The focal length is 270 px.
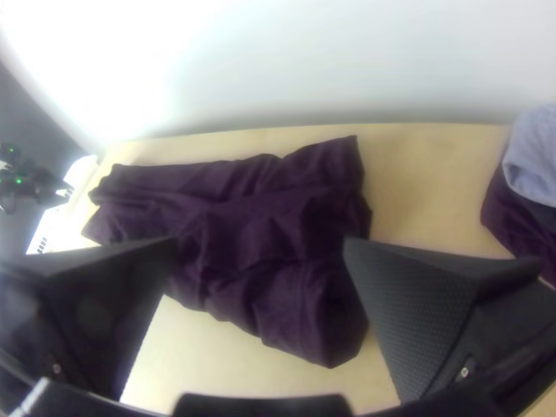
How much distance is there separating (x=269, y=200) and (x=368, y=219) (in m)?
0.116

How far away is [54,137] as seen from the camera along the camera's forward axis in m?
1.188

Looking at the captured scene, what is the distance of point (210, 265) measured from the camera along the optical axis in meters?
0.292

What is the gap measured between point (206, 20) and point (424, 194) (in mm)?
469

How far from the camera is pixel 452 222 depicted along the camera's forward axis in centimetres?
25.6

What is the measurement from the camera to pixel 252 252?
0.279 m

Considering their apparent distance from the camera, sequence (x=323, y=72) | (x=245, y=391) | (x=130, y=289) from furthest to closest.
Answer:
(x=323, y=72), (x=245, y=391), (x=130, y=289)

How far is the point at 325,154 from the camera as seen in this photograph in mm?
325

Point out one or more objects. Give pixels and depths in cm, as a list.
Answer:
- shirt [271,254]: 26.9 cm

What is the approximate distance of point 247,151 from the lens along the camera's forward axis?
0.446 meters

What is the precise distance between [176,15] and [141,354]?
608mm

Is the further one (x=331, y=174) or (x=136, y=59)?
(x=136, y=59)

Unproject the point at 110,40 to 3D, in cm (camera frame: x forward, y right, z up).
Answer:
(49.0, -44.2, 43.1)

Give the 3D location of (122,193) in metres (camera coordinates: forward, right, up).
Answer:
(0.496, -0.331, 0.024)

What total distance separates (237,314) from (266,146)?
27.6 centimetres

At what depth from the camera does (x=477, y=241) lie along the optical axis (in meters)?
0.232

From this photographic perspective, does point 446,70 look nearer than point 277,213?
No

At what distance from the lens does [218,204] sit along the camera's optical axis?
0.363 metres
